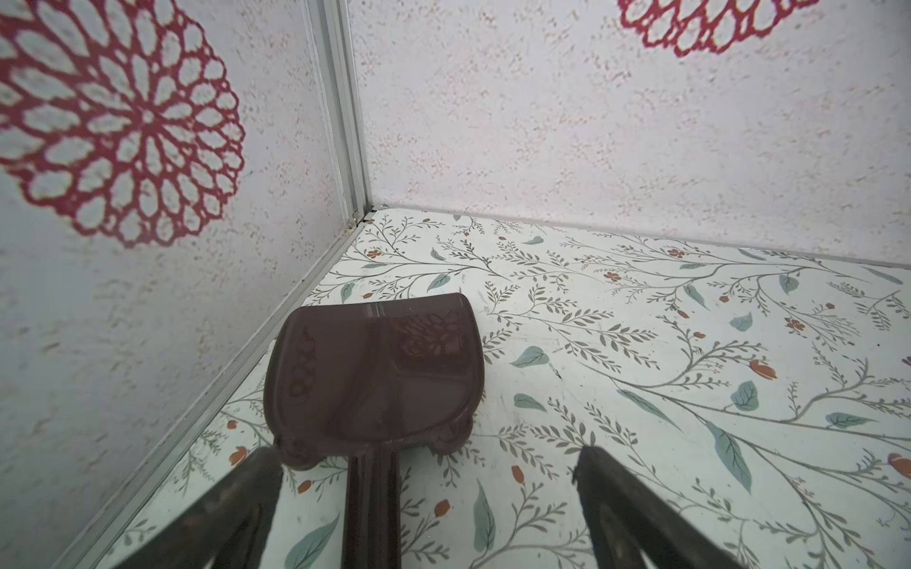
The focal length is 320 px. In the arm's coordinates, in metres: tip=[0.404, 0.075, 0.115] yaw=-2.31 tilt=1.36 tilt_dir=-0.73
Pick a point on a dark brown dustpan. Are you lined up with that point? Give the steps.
Dark brown dustpan: pixel (375, 376)
Where the gripper would land if lowered straight down: below the image
Offset right in the image ≈ -0.044 m
Offset up in the image ≈ 0.107 m
Image right, in the arm's axes = (cos(yaw), sin(yaw)) = (cos(-2.31), sin(-2.31)) = (-0.674, -0.739)
Image up, in the arm's axes = (-sin(yaw), cos(yaw)) = (0.739, -0.674)
Move = offset right · image right + offset up · image up = -0.044 · (-0.674, -0.739) + 0.107 · (0.739, -0.674) = (0.109, -0.040) m
Target = tip + move = (0.404, 0.075) + (0.109, -0.040) = (0.513, 0.035) m
Distance to move = √(0.109² + (-0.040)²) = 0.116 m
Lined up (within 0.02 m)? 0.116 ≥ 0.02, so no
